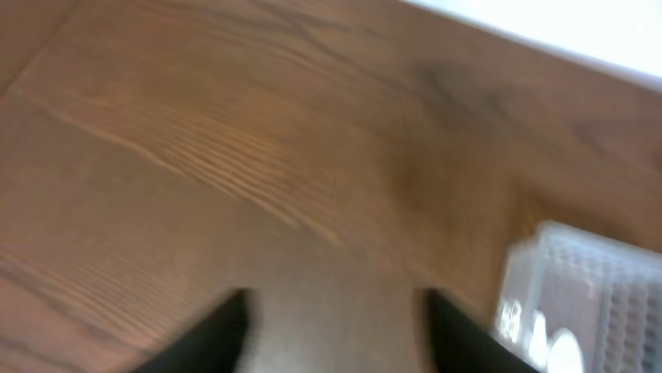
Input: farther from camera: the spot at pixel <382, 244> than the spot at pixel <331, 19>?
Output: No.
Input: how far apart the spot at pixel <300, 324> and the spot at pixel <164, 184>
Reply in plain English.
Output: Straight line: 9 inches.
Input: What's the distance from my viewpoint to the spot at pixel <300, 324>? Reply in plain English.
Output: Somewhere near 14 inches.
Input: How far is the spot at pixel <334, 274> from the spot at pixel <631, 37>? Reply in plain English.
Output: 17 inches
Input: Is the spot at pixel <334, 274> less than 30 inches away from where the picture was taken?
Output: Yes.
